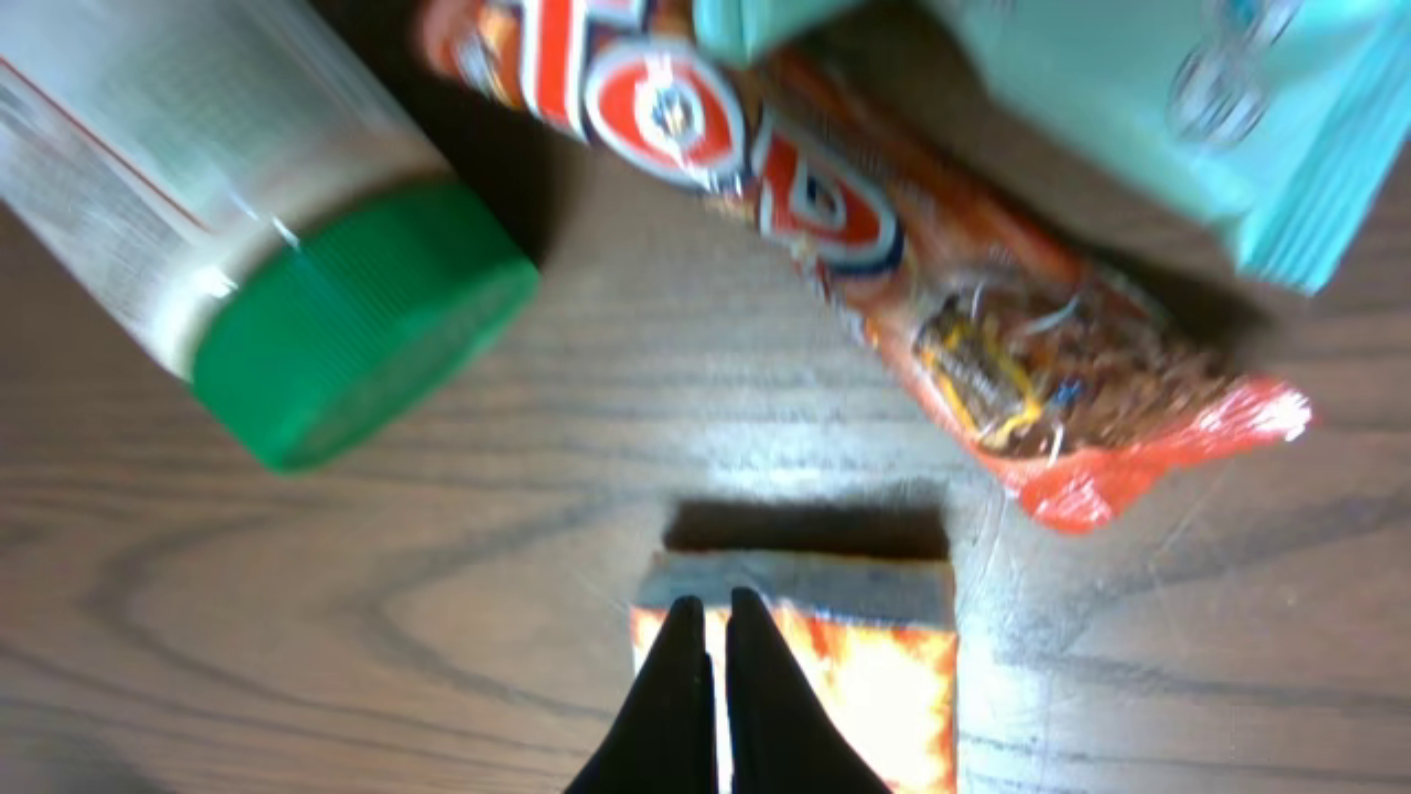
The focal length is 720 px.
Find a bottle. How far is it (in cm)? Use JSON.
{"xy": [228, 179], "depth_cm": 11.2}
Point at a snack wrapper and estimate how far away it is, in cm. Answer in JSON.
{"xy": [1037, 353], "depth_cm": 12.8}
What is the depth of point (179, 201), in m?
0.111
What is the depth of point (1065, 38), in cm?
10.3
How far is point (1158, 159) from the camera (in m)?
0.106
